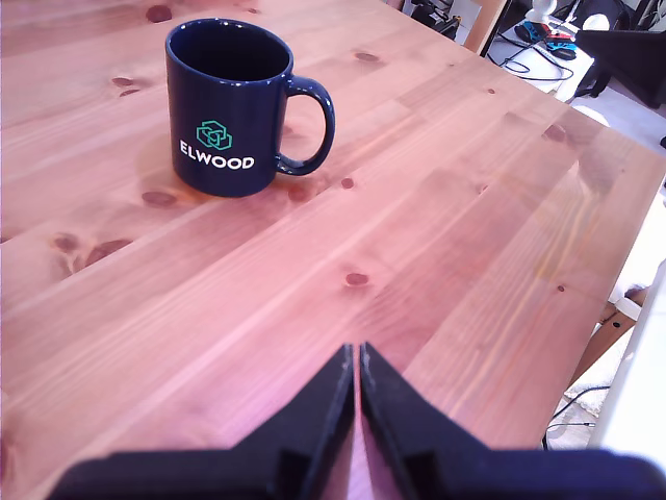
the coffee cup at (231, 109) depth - 30.1cm.
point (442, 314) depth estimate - 33.1cm.
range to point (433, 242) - 37.6cm.
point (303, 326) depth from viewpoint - 30.0cm.
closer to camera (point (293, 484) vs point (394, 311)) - Point (293, 484).
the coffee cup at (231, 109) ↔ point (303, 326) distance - 14.6cm.
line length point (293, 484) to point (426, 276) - 30.2cm.
